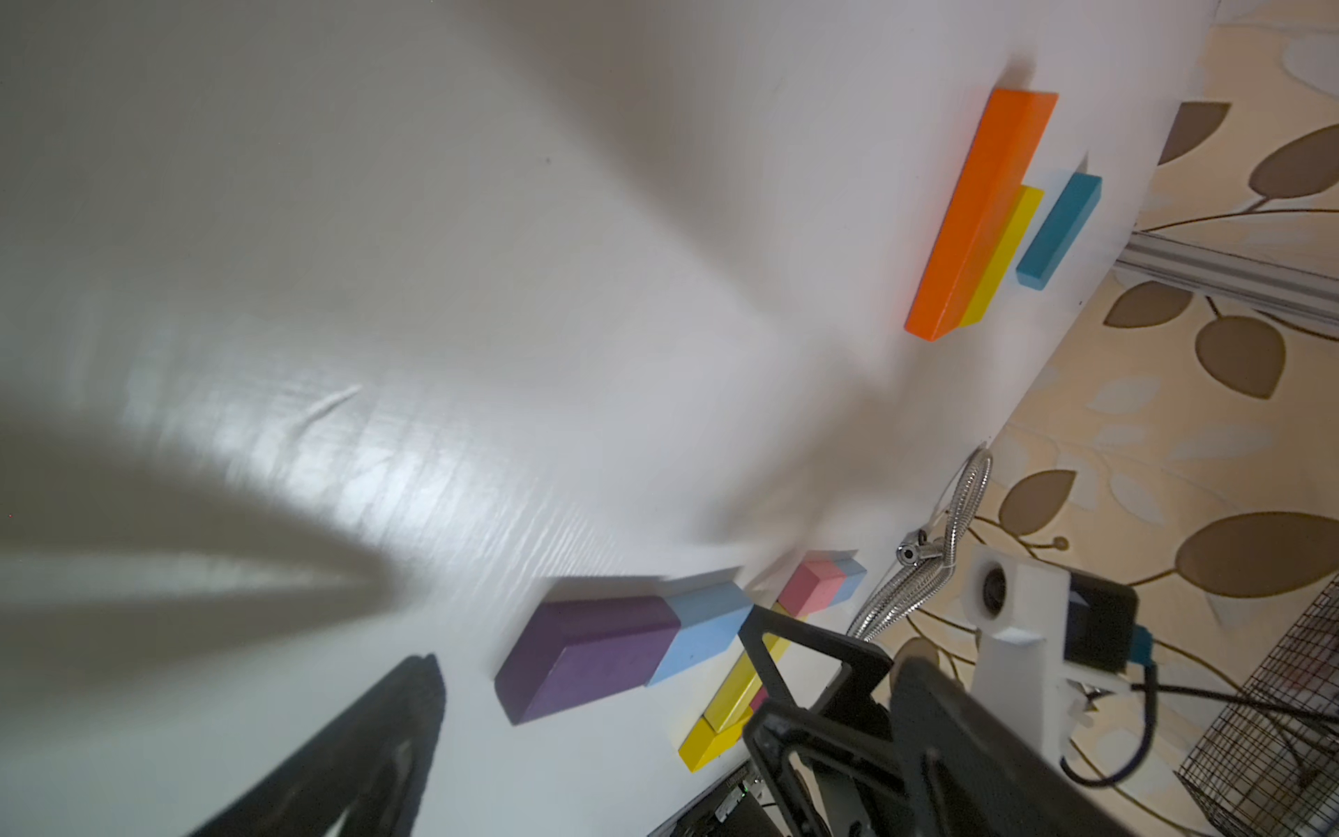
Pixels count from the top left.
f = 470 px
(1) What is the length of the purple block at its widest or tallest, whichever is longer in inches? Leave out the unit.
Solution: 2.4
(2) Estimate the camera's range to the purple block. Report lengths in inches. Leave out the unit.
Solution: 5.4
